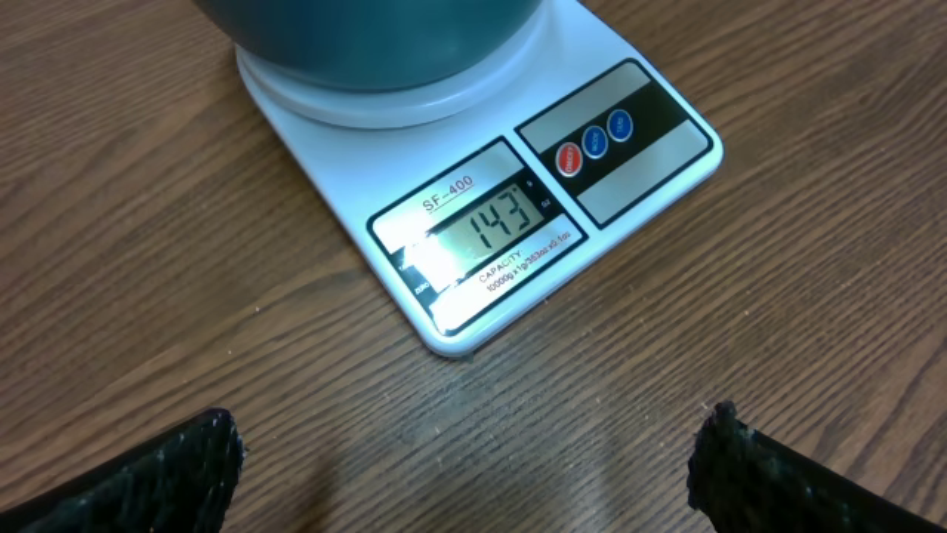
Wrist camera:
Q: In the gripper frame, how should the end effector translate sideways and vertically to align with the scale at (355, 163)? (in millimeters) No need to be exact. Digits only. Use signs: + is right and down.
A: -48, -25
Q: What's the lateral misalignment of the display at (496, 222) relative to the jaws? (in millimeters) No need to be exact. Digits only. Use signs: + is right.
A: +8
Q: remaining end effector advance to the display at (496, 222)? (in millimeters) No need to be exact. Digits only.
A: 103
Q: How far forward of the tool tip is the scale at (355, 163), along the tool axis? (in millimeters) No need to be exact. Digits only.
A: 122
